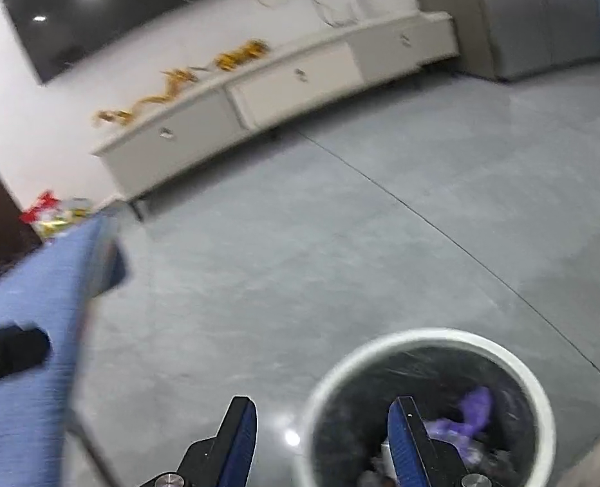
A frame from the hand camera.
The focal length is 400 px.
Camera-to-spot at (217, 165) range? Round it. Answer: 1.90 m
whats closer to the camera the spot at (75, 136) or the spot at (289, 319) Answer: the spot at (289, 319)
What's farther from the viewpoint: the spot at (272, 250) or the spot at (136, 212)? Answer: the spot at (136, 212)
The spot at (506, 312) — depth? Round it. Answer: 0.69 m
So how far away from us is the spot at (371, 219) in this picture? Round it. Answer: 1.10 m
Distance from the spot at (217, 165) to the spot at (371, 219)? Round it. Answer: 1.06 m
